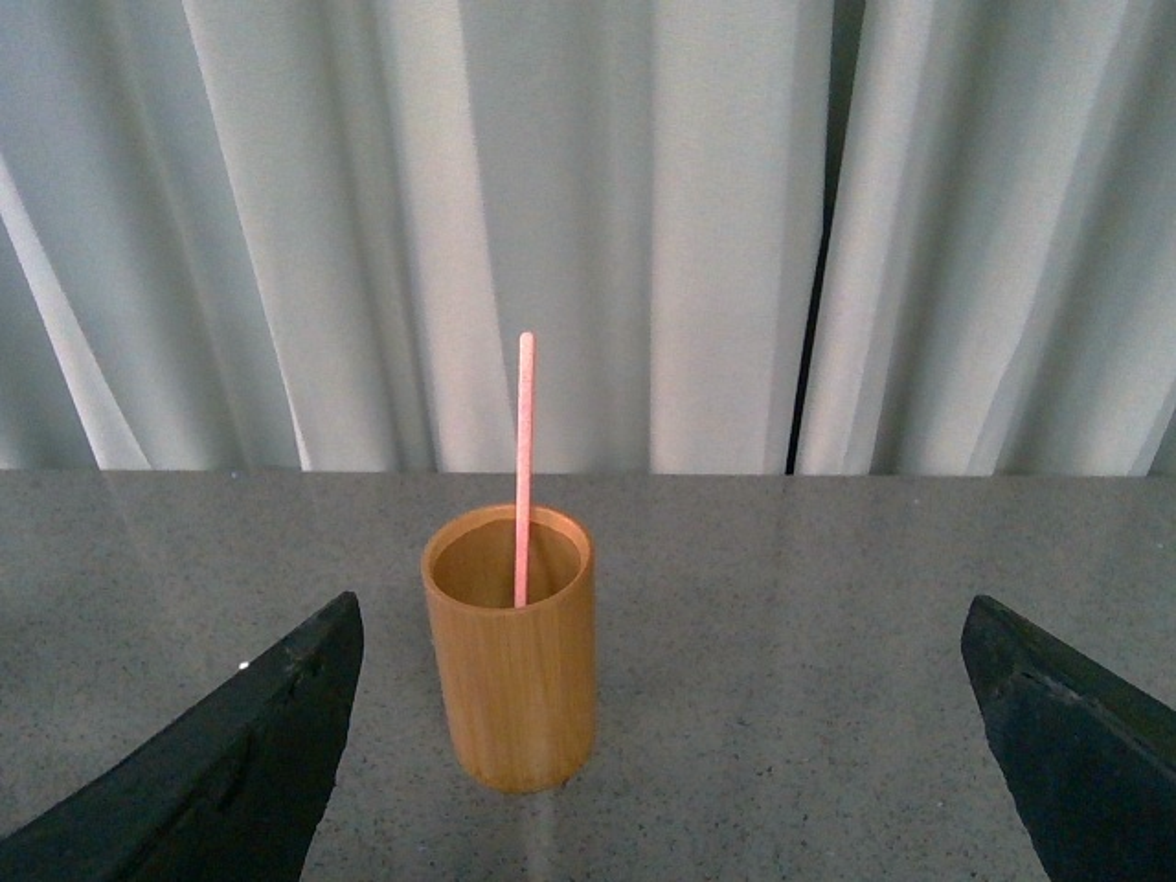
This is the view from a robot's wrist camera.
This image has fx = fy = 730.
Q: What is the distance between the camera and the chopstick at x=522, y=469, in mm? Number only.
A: 370
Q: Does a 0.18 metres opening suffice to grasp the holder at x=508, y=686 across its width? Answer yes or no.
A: yes
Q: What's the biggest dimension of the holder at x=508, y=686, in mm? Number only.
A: 146
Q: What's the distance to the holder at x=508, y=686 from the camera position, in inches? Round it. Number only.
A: 13
